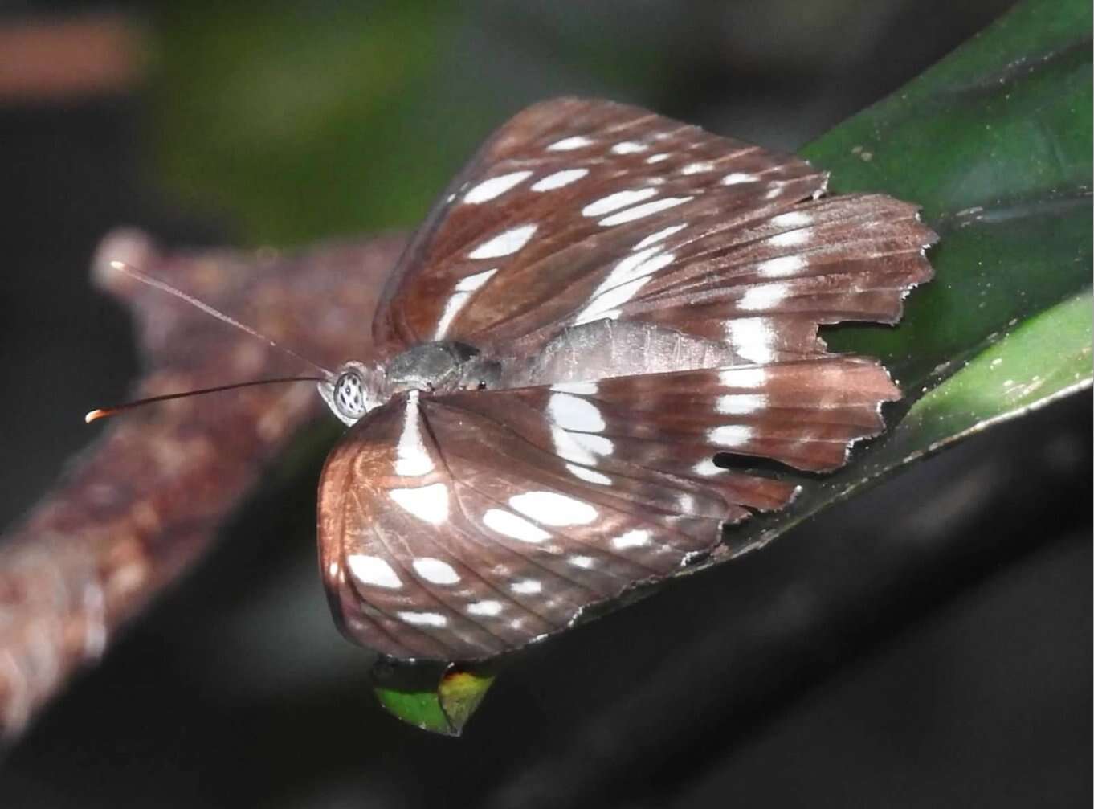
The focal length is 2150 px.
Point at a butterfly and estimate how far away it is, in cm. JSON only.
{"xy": [594, 374], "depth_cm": 13.6}
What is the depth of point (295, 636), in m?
0.189
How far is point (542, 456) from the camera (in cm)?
12.9
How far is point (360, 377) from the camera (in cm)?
14.2
